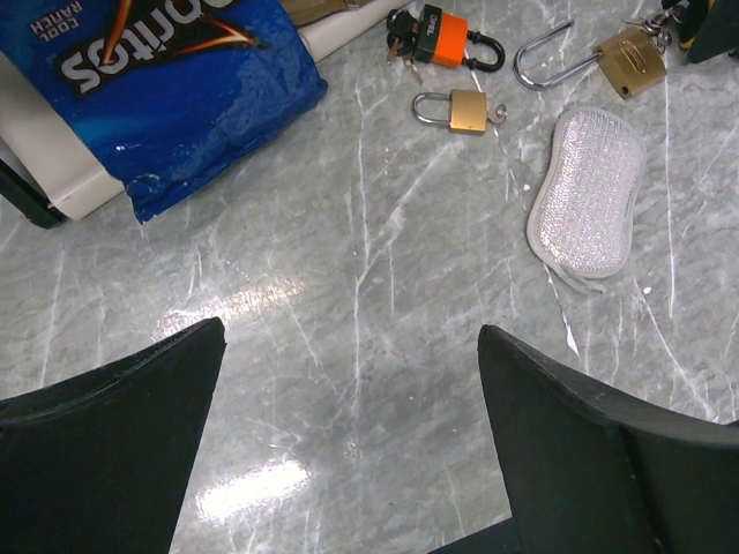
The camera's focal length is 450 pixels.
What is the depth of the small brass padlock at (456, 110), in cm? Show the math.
True span ≈ 8.3 cm
Edge pixels: (411, 106), (504, 115)
Span in the image = sqrt((504 - 411)^2 + (115 - 106)^2) = 93 px
Distance from the camera = focal length * true span / span in the image = 450 * 8.3 / 93 = 40.2 cm
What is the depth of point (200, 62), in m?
0.312
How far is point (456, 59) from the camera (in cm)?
38.9
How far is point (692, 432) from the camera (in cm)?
6.6
